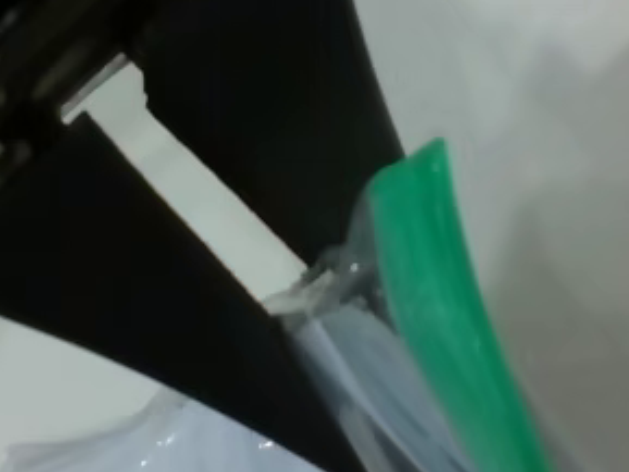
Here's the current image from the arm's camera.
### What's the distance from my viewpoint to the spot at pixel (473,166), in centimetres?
27.2 centimetres

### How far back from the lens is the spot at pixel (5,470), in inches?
12.1 inches

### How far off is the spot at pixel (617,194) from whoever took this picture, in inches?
10.0 inches

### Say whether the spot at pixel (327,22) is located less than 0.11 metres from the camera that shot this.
No

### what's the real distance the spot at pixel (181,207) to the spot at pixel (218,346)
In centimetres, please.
15.7 centimetres

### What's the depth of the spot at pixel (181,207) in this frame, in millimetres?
301 millimetres

